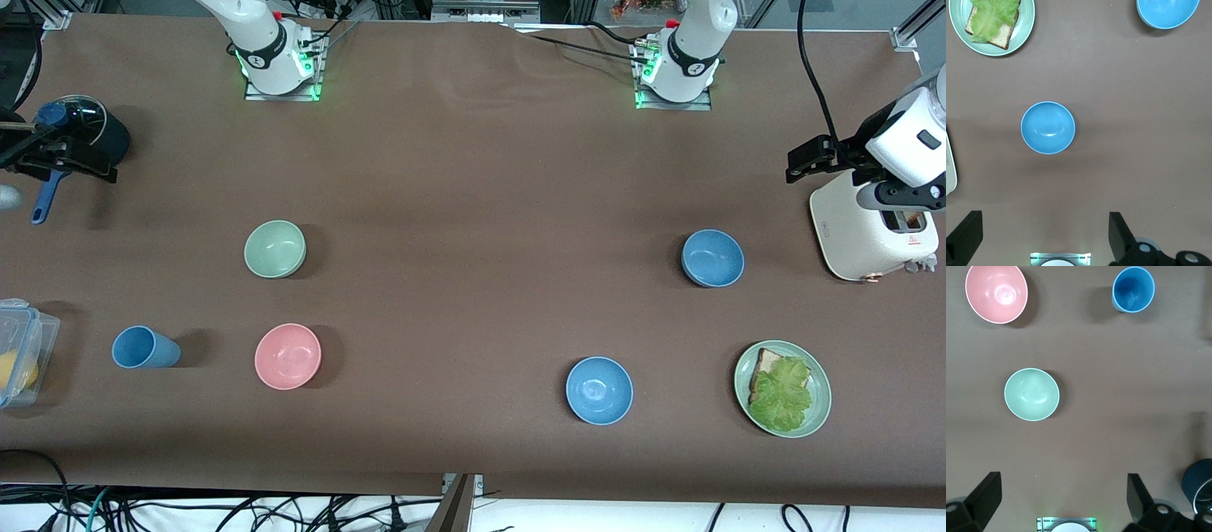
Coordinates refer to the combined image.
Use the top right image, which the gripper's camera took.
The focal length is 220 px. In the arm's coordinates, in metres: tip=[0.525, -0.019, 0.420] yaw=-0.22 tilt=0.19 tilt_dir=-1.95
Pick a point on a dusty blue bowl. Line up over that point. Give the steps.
Dusty blue bowl: at (1047, 127)
Where the gripper would land: (1060, 116)
Gap right in the image ≈ -0.036 m
Gap up in the image ≈ -0.032 m
Image right, in the arm's axes = (cos(yaw), sin(yaw)) = (cos(-0.22), sin(-0.22)) = (0.976, -0.218)
Image up, in the arm's axes = (-sin(yaw), cos(yaw)) = (0.218, 0.976)
Move = gap right × image right + gap up × image up = -0.036 × (0.976, -0.218) + (-0.032) × (0.218, 0.976) = (-0.042, -0.023) m
Target = tip + move = (0.525, -0.019) + (-0.042, -0.023) = (0.483, -0.042) m
Length of the move = √((-0.042)² + (-0.023)²) = 0.048 m
Lined up before moving (within 0.02 m)? 0.048 ≥ 0.02, so no
